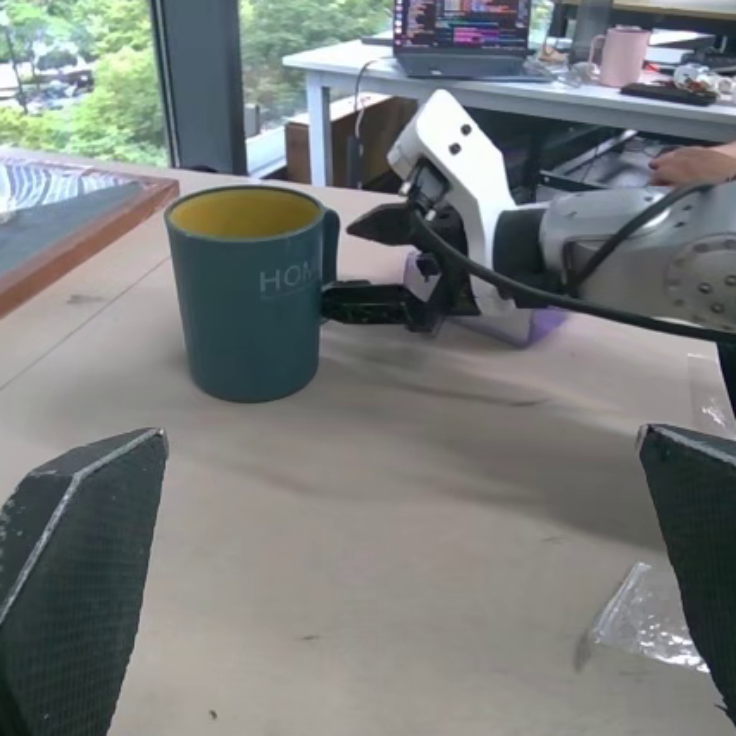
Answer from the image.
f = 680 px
Q1. Estimate the physical length of the mug at pixel (261, 311) from the picture.
1: 5.9 centimetres
2: 19.8 centimetres
3: 3.2 centimetres
4: 10.8 centimetres
A1. 4: 10.8 centimetres

Q2. Estimate the mug at pixel (261, 311)'s real width, not how big it looks in the image.
1: 11.8 centimetres
2: 6.7 centimetres
3: 3.8 centimetres
A2. 2: 6.7 centimetres

